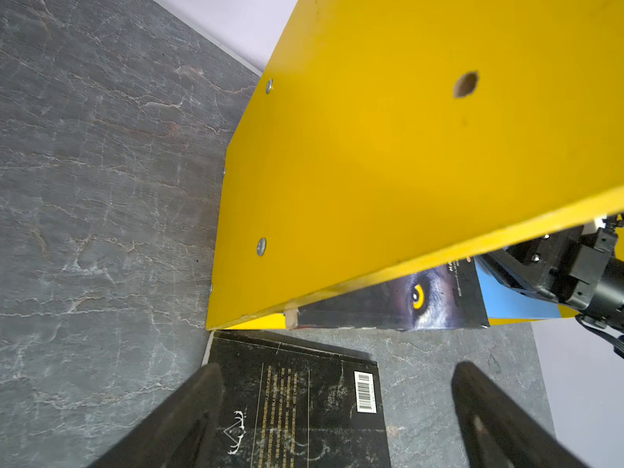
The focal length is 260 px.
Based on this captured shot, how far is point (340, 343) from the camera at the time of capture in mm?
339

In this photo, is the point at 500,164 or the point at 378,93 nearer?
the point at 500,164

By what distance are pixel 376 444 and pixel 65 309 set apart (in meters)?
0.31

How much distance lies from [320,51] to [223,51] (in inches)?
12.33

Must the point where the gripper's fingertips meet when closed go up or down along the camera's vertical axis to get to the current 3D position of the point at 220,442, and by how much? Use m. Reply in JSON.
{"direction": "down", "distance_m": 0.105}

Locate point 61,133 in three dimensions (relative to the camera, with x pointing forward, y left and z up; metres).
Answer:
(0.254, 0.224, 0.084)

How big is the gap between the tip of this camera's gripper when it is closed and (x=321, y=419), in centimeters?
21.5

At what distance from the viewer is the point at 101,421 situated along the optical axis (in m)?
0.21

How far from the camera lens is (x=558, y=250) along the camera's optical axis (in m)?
0.21

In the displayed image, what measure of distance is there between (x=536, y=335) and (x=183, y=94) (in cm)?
90.6

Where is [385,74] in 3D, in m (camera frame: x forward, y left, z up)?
(0.092, -0.026, 0.053)

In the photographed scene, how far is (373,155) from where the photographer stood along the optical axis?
9.1 centimetres

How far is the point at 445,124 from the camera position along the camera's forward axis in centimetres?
6.7

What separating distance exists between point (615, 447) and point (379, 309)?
0.77 meters

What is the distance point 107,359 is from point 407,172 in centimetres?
26.3

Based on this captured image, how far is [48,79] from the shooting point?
0.26 metres

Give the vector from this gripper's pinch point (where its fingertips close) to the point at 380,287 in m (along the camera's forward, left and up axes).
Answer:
(0.087, -0.042, 0.015)

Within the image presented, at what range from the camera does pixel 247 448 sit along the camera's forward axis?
225mm

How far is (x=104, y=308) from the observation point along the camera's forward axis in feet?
0.76

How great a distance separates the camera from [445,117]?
67mm

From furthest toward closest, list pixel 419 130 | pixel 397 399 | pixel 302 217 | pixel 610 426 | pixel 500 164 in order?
pixel 610 426
pixel 397 399
pixel 302 217
pixel 419 130
pixel 500 164

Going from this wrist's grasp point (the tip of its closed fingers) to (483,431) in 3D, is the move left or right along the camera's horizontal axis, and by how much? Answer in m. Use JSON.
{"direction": "right", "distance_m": 0.041}

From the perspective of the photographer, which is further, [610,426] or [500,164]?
[610,426]

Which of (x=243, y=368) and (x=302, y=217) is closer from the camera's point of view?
(x=302, y=217)

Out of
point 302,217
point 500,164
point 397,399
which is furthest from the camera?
point 397,399

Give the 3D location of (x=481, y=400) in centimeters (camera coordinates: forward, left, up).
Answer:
(6.9, -4.6, -4.3)
